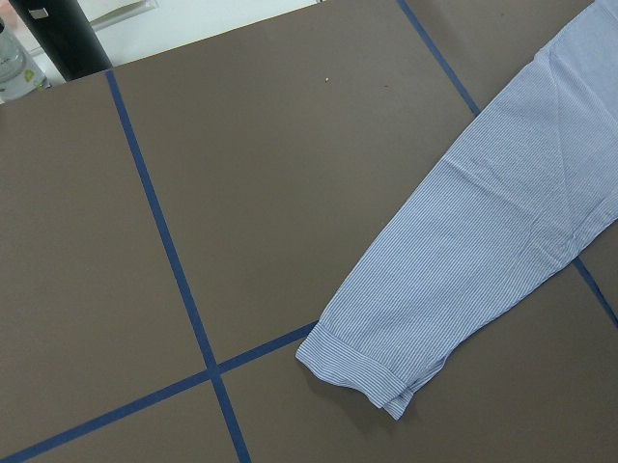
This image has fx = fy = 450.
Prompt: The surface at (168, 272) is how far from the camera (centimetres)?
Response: About 47.4 centimetres

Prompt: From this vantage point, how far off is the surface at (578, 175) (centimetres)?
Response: About 52.7 centimetres

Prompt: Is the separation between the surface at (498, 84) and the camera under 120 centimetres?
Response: Yes

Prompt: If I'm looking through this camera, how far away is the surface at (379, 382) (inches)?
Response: About 16.8 inches

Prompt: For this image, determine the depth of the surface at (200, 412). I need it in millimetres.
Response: About 426 millimetres

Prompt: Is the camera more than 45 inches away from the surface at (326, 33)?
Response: No

